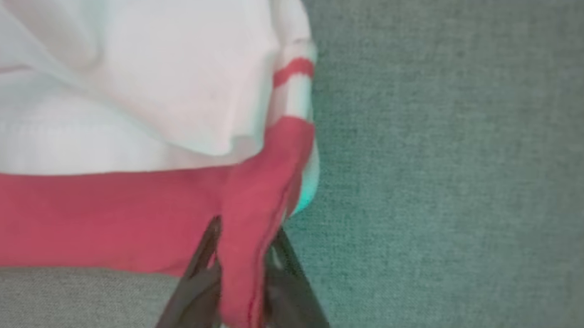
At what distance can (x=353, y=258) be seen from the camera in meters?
0.11

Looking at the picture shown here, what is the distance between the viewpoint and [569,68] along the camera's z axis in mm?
108

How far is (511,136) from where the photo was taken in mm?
110

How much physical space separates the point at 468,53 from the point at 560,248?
0.212 feet

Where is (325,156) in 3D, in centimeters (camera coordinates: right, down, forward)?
(1.0, -0.2, 11.0)

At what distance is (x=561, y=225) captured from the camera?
0.369 ft

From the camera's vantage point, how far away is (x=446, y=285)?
115 mm

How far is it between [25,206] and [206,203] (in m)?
0.07

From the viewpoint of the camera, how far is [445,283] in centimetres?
11.5

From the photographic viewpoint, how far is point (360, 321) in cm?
11.8

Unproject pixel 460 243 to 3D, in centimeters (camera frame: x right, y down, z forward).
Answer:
(5.1, 2.5, 11.3)

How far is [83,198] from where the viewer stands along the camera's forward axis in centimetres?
11.3

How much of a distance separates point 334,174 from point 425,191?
0.03 metres

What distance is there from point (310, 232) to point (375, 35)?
0.200ft

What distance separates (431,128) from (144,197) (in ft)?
0.30

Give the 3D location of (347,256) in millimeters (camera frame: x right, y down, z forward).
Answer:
(17, 30, 114)

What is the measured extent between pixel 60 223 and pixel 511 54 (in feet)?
0.49

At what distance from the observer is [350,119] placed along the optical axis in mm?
109
